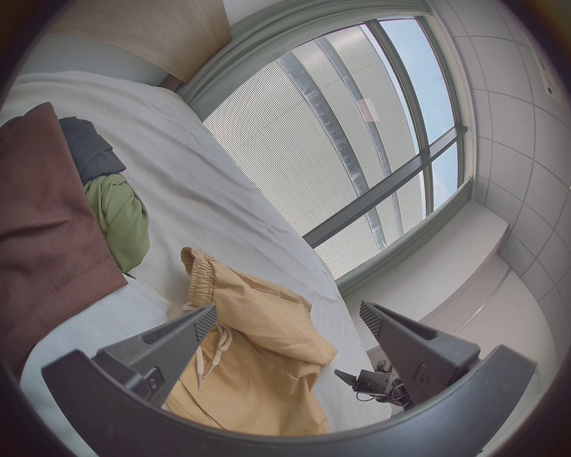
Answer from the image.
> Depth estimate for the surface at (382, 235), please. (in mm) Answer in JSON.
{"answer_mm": 1611}
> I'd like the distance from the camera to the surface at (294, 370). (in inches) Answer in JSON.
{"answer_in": 7.9}
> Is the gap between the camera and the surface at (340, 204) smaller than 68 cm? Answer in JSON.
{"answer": false}
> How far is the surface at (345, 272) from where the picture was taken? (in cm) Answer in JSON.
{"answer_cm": 181.8}
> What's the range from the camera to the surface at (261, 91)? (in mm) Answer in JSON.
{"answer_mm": 813}
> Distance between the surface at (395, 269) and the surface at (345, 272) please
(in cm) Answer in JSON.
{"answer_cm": 73.6}
